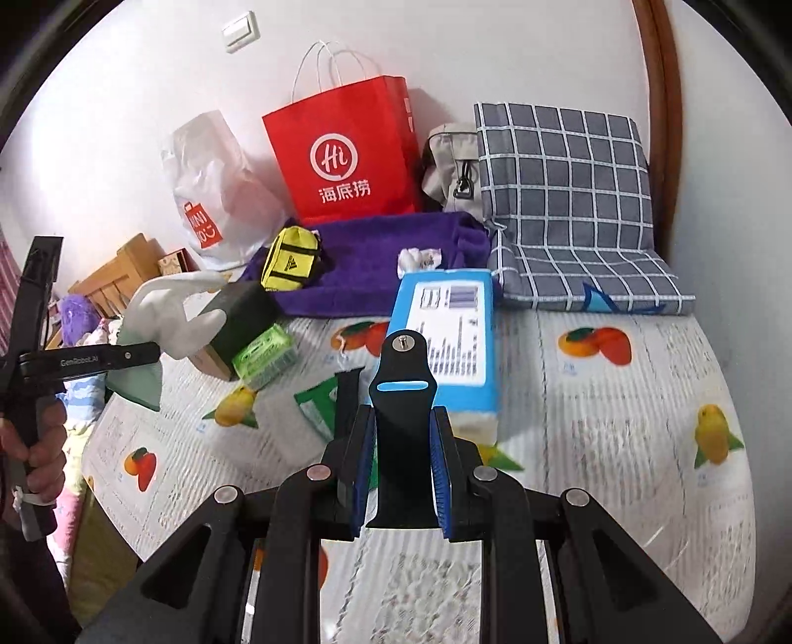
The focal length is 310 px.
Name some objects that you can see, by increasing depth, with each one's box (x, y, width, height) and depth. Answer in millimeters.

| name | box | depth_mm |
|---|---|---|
| blue white box | [388, 269, 110, 176] | 254 |
| green packet | [294, 376, 84, 113] | 277 |
| green packet | [232, 323, 65, 68] | 316 |
| gray plaid cushion | [474, 104, 220, 211] | 345 |
| black cardboard box | [190, 281, 92, 99] | 351 |
| red paper bag | [263, 76, 159, 149] | 418 |
| purple towel | [242, 212, 248, 106] | 418 |
| yellow black pouch | [261, 225, 62, 66] | 436 |
| beige backpack | [422, 123, 61, 98] | 441 |
| white plastic bag | [161, 110, 125, 160] | 447 |

